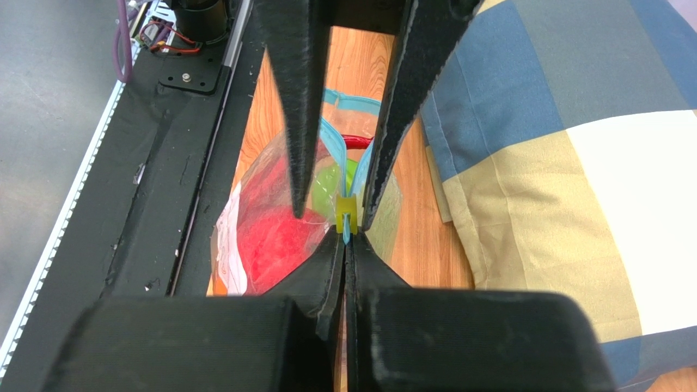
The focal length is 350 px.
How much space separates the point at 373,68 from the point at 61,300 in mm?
466

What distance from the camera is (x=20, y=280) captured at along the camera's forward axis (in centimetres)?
34.5

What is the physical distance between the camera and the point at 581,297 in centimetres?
30.9

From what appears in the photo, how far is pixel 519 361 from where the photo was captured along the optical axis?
3.0cm

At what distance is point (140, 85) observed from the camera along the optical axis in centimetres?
44.0

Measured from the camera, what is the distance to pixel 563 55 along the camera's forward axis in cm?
35.9

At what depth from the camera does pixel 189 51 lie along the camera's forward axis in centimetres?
46.2

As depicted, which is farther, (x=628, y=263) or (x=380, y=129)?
(x=628, y=263)

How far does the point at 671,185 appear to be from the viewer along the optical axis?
323 millimetres

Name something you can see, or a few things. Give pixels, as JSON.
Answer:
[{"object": "zipper", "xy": [330, 134]}]

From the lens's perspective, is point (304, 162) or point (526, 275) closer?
point (304, 162)

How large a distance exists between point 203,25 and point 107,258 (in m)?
0.300

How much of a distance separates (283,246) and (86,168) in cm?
32.3

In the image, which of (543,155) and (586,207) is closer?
(586,207)

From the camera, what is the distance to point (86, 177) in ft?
1.277

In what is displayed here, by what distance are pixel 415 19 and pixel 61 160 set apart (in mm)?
454

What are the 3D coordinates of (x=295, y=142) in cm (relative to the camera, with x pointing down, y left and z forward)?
(-1.6, 1.5, 11.0)

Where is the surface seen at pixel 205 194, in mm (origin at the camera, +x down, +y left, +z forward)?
(0, 165, 417)
